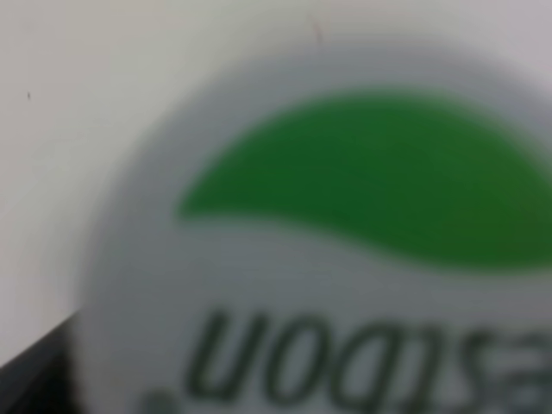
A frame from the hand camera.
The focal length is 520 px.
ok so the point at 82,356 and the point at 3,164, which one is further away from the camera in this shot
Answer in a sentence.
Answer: My answer is the point at 3,164.
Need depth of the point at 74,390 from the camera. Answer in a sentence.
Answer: The point at 74,390 sits about 0.091 m away.
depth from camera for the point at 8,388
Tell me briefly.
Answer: Maybe 0.082 m.
